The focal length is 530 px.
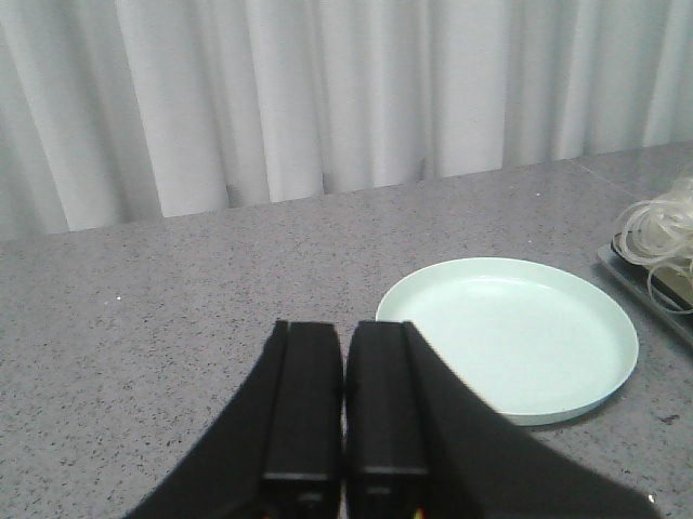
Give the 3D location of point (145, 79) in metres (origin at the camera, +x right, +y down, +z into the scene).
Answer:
(-0.224, -0.173, 0.593)

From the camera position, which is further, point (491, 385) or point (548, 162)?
point (548, 162)

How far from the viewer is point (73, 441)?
353 mm

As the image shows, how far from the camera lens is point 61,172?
0.62 metres

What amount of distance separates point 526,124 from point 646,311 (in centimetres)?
37.8

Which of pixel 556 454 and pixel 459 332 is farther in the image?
pixel 459 332

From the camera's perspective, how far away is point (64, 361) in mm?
429

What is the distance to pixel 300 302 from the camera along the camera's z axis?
0.48 meters

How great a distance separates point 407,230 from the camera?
0.58m

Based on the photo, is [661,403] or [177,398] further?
[177,398]

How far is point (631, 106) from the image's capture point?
2.463ft

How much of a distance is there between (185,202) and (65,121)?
158 millimetres

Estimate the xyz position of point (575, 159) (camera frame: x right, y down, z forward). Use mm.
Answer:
(312, -104, 732)

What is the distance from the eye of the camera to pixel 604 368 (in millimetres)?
363

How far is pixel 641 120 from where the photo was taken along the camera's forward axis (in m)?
0.75

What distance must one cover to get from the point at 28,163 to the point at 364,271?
457mm

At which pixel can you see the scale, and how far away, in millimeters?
(649, 283), 402 millimeters

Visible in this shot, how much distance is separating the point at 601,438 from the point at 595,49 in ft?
1.77
